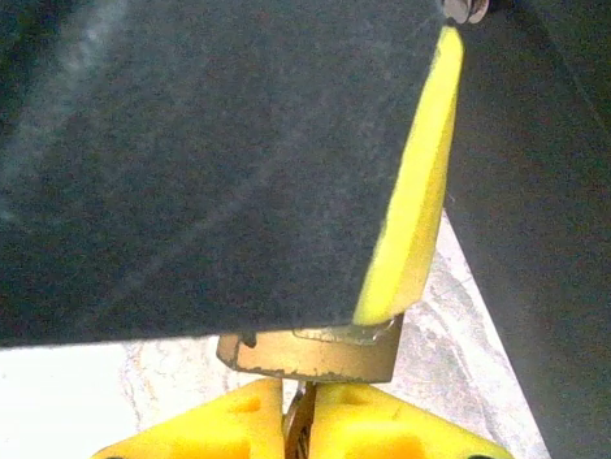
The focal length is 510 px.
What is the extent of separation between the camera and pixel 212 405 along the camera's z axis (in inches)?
3.19

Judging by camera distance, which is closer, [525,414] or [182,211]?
[182,211]

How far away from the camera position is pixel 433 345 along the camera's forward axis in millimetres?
127

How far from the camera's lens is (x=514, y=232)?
0.347ft

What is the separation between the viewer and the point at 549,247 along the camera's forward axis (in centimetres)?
9.6

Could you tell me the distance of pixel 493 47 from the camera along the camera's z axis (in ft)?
0.297

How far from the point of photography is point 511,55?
8.7 cm

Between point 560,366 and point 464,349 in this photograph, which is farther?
point 464,349

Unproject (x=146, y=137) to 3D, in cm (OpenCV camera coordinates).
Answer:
(-1.1, -0.7, 3.6)

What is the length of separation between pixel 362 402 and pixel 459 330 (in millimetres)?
56

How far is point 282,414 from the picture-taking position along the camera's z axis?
0.078m

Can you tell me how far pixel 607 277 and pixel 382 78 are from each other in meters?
0.059

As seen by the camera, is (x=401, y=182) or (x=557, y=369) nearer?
(x=401, y=182)

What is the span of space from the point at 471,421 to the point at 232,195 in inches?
4.17

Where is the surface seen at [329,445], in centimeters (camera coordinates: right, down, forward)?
(0.3, 2.8, 6.8)

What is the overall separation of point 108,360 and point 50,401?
17 millimetres

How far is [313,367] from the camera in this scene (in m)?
0.075
